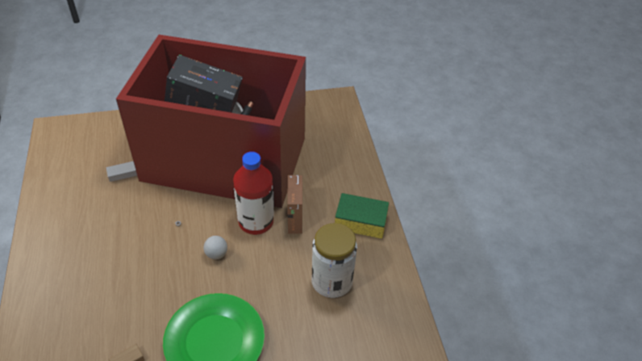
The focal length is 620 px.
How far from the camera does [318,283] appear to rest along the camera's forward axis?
106.5cm

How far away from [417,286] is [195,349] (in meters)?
0.40

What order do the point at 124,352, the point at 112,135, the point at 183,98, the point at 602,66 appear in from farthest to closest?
the point at 602,66, the point at 112,135, the point at 183,98, the point at 124,352

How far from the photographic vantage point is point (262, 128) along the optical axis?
1.07 metres

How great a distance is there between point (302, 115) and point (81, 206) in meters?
0.47

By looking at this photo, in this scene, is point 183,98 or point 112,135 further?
point 112,135

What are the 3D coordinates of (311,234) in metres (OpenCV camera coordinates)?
(-0.018, 0.102, 1.177)

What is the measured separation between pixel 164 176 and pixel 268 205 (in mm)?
241

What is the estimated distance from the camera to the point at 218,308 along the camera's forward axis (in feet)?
3.46

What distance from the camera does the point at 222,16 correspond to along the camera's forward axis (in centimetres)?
272.8

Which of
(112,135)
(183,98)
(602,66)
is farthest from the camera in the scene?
(602,66)

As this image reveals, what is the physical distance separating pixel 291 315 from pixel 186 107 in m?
0.40

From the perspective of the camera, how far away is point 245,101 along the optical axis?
1285 millimetres

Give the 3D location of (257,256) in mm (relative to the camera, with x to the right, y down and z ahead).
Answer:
(-117, 139, 1140)

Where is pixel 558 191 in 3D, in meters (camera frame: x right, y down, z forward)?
(0.798, 0.038, 2.098)

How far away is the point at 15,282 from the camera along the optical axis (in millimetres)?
1087

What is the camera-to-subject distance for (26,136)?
2195mm

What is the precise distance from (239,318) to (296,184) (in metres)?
0.26

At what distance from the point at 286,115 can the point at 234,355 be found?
41.7cm

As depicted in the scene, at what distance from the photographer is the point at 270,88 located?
1.25 m

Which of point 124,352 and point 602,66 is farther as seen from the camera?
point 602,66

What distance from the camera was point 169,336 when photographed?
101.3 centimetres

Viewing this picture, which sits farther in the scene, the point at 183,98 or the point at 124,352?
the point at 183,98
